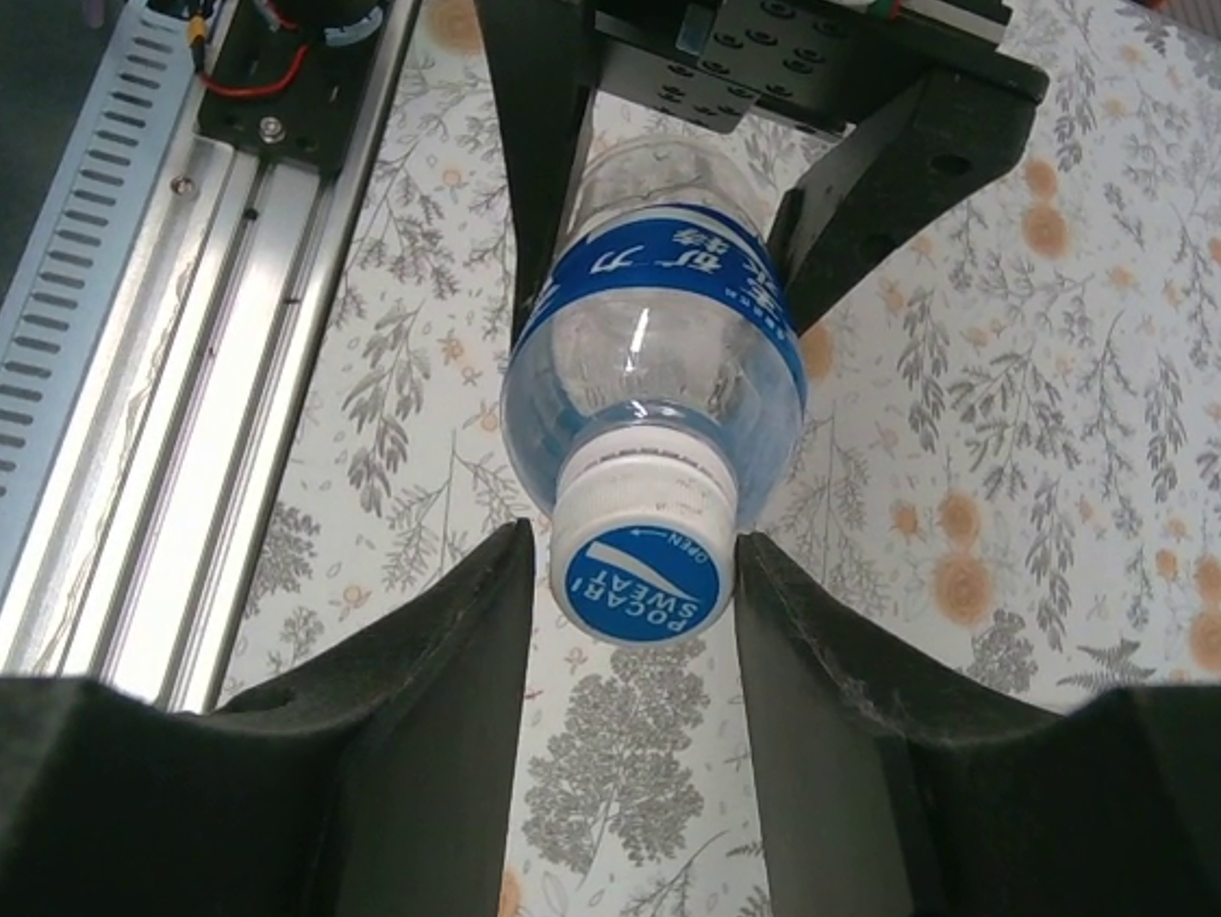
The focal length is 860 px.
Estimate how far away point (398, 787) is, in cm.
6.5
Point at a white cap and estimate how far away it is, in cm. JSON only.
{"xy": [646, 492], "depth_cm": 13.1}
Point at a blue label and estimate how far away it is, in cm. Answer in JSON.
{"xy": [642, 583], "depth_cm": 13.3}
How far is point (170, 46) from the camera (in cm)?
43.0
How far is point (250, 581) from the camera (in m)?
0.389
